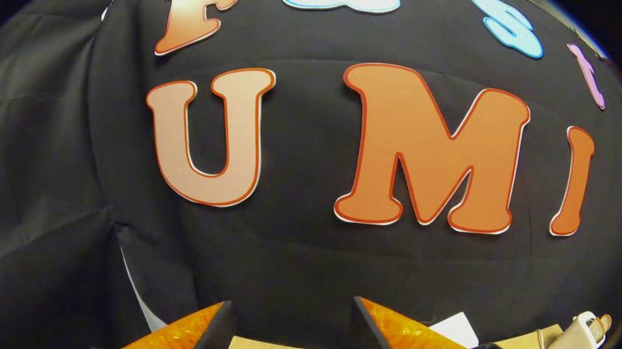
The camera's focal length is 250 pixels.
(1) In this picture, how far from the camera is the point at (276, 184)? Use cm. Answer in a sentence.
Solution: The distance between the lens and the point at (276, 184) is 45.4 centimetres.
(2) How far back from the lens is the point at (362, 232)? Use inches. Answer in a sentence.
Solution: The camera sees the point at (362, 232) at a depth of 17.3 inches.
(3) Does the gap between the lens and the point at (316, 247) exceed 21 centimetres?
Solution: yes
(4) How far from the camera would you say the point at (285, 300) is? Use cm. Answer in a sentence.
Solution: The camera is separated from the point at (285, 300) by 50.0 centimetres.
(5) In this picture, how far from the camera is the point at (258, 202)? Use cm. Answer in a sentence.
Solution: From where the picture was taken, the point at (258, 202) is about 46.9 centimetres away.
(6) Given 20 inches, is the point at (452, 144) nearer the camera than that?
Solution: yes
